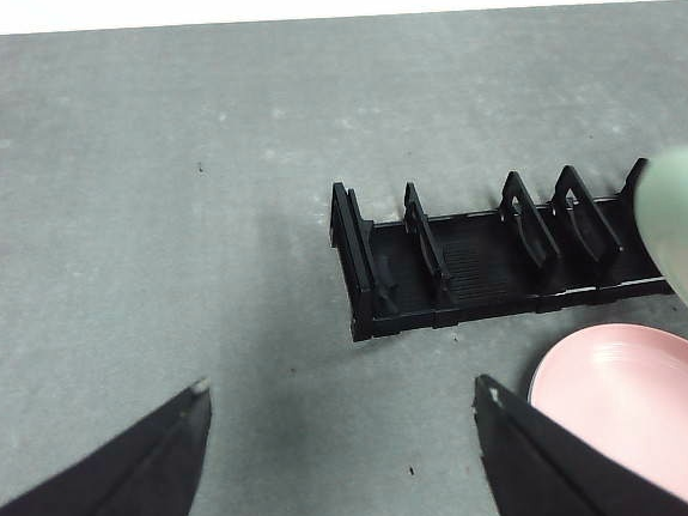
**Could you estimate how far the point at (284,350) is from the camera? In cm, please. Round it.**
46 centimeters

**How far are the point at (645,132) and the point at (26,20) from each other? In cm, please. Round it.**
79 centimeters

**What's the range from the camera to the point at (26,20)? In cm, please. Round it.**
71 centimeters

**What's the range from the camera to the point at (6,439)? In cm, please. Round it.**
41 centimeters

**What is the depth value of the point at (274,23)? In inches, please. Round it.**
30 inches

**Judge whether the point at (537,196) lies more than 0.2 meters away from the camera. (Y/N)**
Y

